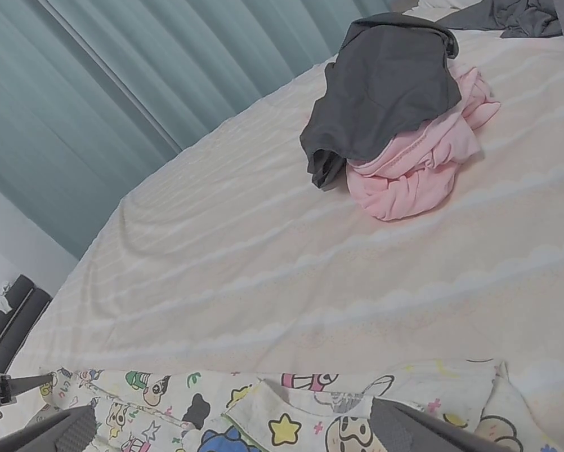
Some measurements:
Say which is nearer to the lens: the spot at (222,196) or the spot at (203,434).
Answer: The spot at (203,434)
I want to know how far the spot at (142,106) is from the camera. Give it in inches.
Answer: 57.7 inches
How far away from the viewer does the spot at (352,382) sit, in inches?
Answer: 7.3 inches
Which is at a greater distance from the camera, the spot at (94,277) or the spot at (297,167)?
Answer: The spot at (94,277)
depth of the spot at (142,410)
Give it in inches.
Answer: 9.7 inches
